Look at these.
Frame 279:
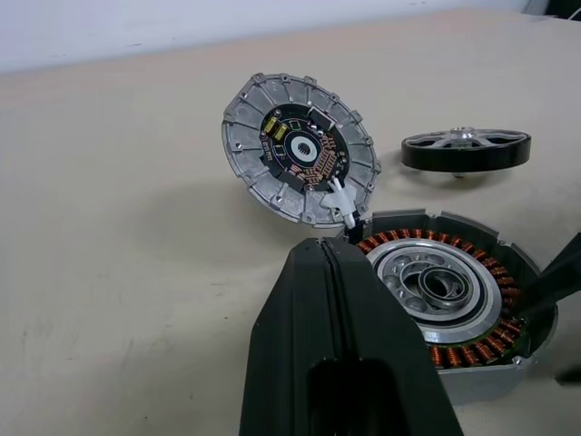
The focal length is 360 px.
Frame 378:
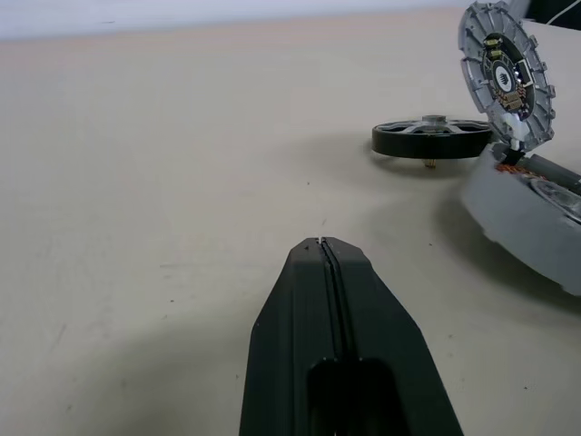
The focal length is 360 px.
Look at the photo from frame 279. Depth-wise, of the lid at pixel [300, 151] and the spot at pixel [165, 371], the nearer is the spot at pixel [165, 371].
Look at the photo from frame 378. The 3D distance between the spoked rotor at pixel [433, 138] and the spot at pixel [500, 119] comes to 0.039 metres.
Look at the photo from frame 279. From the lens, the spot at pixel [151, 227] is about 0.202 metres away.
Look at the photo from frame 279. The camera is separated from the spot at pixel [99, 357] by 0.142 metres.
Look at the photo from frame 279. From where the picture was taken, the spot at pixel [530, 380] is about 0.137 metres away.
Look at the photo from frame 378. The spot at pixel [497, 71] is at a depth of 0.178 metres.
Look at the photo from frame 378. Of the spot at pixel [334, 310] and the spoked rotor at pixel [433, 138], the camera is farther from the spoked rotor at pixel [433, 138].
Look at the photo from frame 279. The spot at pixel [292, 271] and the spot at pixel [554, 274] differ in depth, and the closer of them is the spot at pixel [292, 271].
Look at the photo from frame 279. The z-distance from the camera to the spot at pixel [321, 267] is 0.076 metres.
